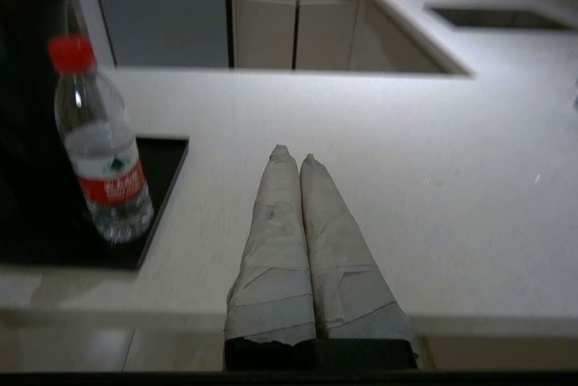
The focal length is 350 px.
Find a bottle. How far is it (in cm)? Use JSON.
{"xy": [98, 137], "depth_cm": 30.6}
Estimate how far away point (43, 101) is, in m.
0.354
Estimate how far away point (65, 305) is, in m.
0.330
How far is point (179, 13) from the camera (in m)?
1.545
